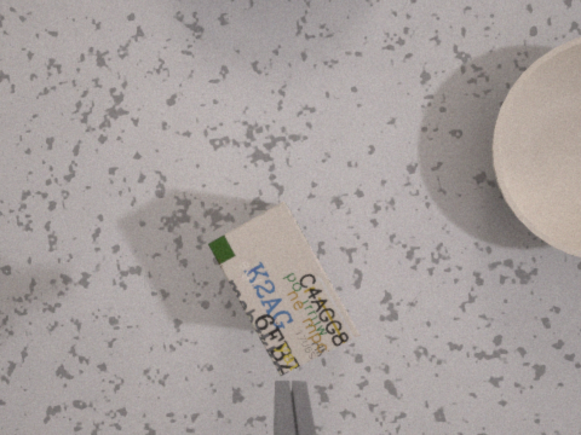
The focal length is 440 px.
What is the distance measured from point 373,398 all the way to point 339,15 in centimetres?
22.9

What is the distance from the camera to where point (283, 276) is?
19.3cm

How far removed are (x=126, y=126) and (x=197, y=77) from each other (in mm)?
54

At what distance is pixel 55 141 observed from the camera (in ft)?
0.873

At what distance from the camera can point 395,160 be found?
264 millimetres

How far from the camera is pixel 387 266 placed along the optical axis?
0.264m

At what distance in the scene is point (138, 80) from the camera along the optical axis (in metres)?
0.266

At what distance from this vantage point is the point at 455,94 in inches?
10.37

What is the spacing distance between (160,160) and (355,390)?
0.183 metres

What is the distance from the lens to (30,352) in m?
0.266

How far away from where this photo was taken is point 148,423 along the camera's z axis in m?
0.265

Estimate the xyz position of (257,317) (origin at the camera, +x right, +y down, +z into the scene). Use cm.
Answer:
(-1.5, 4.4, 19.3)

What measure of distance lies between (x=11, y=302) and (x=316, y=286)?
206 mm

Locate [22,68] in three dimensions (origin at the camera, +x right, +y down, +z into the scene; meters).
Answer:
(-0.172, -0.096, 0.266)
